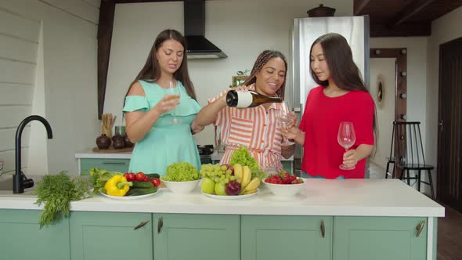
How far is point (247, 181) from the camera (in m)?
1.85
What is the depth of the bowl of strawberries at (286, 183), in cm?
182.0
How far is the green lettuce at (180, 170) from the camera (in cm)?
195.5
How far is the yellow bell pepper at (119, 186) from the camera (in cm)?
185.6
